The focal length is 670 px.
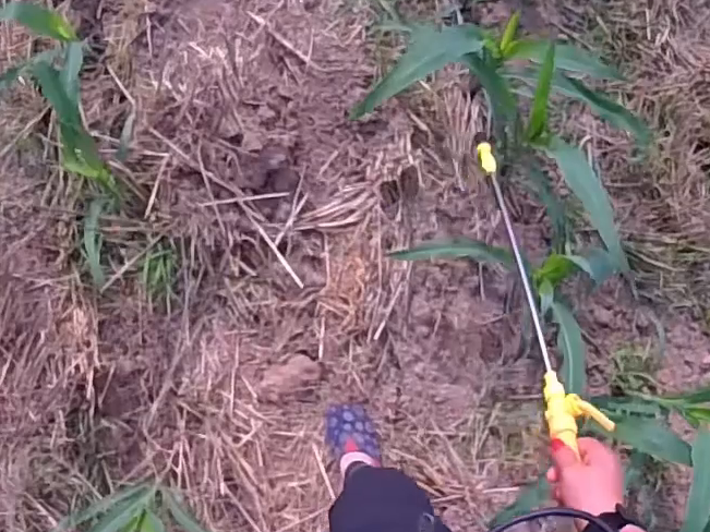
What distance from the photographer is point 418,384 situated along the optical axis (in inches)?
46.22

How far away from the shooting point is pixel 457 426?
1.128 m

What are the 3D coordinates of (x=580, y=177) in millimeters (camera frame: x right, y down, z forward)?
(335, -137, 956)

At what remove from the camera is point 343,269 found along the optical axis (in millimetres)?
1223

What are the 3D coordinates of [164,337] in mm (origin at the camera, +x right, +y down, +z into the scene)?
(-360, 131, 1227)

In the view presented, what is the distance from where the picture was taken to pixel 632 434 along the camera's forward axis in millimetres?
1056

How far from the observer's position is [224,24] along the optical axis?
4.265 feet

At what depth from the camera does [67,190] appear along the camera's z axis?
1185 millimetres

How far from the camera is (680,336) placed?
4.133 feet

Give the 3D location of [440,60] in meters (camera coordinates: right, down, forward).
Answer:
(0.122, -0.294, 0.920)

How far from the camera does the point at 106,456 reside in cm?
116.2

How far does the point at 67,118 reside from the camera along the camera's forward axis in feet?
3.135
